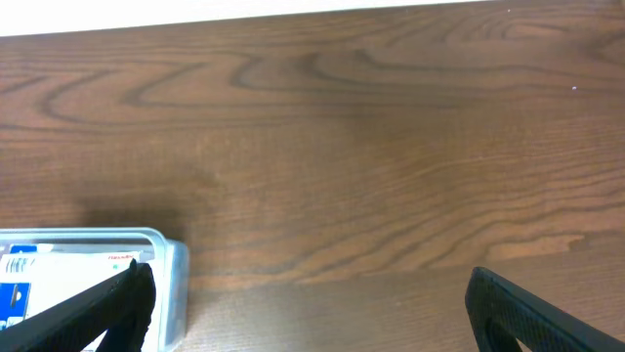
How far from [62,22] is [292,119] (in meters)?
0.322

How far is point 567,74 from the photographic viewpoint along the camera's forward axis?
0.424 meters

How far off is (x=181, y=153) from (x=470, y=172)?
13.99 inches

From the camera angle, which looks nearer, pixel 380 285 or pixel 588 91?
pixel 380 285

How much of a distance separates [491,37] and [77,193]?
0.571m

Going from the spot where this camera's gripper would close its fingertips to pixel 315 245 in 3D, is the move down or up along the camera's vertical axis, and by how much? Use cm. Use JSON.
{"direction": "down", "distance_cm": 4.7}

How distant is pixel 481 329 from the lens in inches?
3.43

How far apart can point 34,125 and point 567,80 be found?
692 mm

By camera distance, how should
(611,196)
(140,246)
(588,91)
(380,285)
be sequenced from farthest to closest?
(588,91) > (611,196) > (380,285) > (140,246)

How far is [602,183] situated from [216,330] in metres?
0.492

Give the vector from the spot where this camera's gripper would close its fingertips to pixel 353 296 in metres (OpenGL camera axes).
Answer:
(0.049, -0.101, -0.258)

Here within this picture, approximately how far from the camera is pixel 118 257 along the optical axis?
315 mm

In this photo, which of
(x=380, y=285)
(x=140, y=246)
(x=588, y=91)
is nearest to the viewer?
(x=140, y=246)

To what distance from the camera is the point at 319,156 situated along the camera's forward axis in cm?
38.9

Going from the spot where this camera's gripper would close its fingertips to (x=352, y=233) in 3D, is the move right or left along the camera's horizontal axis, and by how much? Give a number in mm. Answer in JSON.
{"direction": "right", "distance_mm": 49}

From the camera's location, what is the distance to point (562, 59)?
0.429 meters

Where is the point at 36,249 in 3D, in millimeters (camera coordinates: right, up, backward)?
(-280, -77, -322)

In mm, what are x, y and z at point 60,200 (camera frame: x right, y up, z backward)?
(-294, -31, -370)

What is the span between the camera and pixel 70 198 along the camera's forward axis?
14.61 inches

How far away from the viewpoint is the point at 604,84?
421 mm

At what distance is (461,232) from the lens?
1.218 ft

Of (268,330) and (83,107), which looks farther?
(83,107)

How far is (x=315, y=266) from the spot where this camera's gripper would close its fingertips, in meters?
0.273

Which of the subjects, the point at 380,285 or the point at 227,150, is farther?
the point at 227,150

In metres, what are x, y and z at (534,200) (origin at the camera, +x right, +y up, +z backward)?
(0.274, -0.032, -0.382)

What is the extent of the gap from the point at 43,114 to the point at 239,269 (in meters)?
0.315

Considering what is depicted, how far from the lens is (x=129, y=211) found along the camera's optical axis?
0.369 meters
